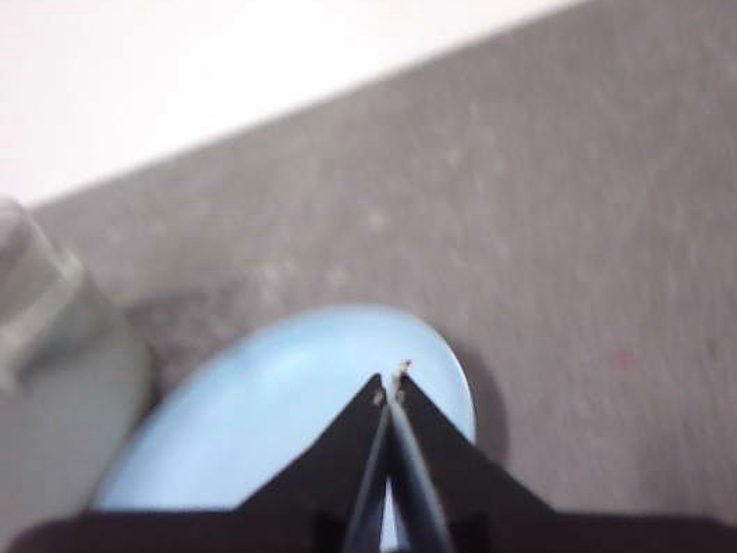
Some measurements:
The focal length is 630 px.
Estimate depth: point [394, 468]. Round it. Reply in plain English. -> Approximately 4 inches.
I'd like to know how much farther point [95, 251] is than point [361, 297] from where the camera is. Round it. Reply in plain English. -> Around 11 inches deeper.
Could you check if point [50, 433] is closer to the camera than 8.3 inches? Yes or no? -> No
dist point [361, 297] to point [212, 244]? Round it. Reply in plain English. -> Around 9 inches.
is point [212, 244] nearer to camera compared to point [560, 446]
Yes or no? -> No
What's the distance to point [355, 319] from the camera position? Round it. Reply in plain English. -> Maybe 14 inches.
Let me check the distance from point [95, 251] to point [560, 446]. Round it. Reply in plain English. -> approx 23 inches
